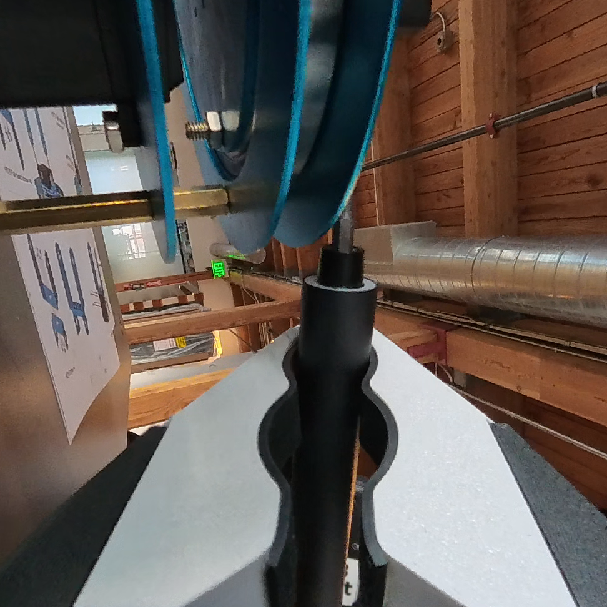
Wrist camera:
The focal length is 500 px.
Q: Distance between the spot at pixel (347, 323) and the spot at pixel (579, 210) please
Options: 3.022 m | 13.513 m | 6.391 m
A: 3.022 m
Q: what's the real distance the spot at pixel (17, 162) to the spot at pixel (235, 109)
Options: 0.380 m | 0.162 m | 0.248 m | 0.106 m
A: 0.162 m
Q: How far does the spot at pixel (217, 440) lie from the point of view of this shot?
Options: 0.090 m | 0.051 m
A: 0.090 m
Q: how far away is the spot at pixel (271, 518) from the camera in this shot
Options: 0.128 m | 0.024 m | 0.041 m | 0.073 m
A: 0.073 m
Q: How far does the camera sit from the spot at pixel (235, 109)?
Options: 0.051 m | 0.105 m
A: 0.105 m
